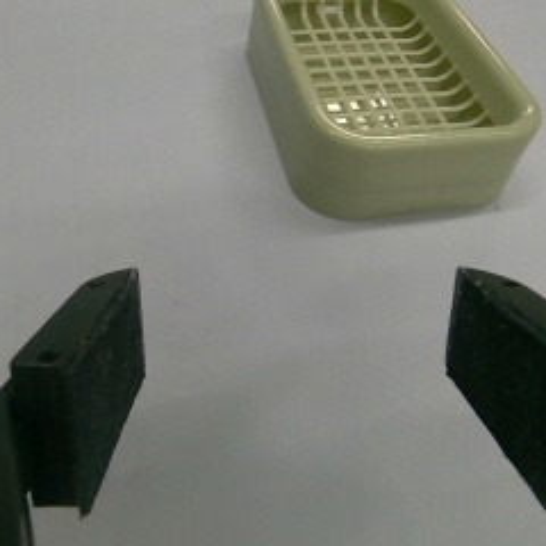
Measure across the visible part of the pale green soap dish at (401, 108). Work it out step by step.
Actual size: about 10.0 cm
Edge pixels: (267, 109), (538, 109)
Apparent size = 538 - 267 = 271 px
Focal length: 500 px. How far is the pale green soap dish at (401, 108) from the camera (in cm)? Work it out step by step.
Depth = focal length * actual size / apparent size = 500 * 10.0 / 271 = 18.5 cm
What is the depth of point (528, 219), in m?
0.185
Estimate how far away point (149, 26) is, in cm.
24.5
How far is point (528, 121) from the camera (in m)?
0.168
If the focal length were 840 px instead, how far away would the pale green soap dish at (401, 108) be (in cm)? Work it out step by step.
Depth = focal length * actual size / apparent size = 840 * 10.0 / 271 = 31.0 cm
